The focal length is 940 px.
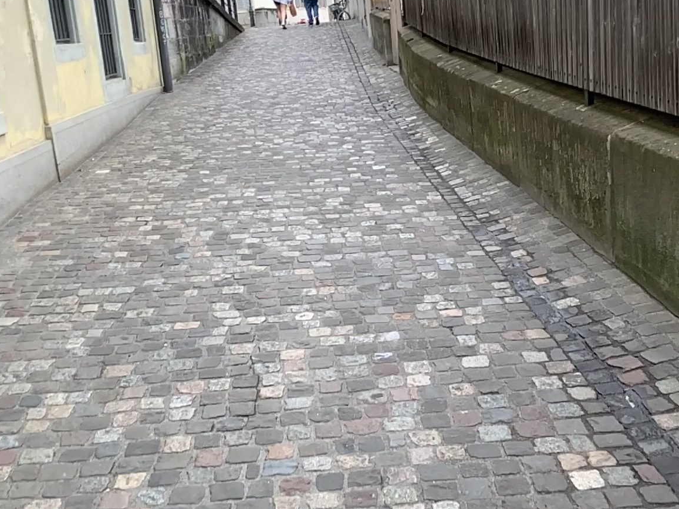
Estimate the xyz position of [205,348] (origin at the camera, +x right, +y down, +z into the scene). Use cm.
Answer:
(-52, 36, 371)

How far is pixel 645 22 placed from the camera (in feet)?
12.5

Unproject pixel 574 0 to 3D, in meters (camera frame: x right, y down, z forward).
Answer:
(1.18, -1.27, 4.60)

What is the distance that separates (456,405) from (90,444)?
46.4 inches

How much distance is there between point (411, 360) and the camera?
347cm

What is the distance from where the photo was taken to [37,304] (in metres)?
4.28

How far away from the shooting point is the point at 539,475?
2.67 metres

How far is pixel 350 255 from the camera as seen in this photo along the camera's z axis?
4734 mm

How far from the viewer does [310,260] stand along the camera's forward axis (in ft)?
15.4

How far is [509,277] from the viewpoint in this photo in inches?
167

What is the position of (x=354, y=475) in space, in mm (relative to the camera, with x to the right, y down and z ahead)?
(45, 638, 2738)

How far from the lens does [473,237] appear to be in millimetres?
4872

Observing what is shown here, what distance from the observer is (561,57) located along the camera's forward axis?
4904mm

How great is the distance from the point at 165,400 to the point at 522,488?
1.30 metres
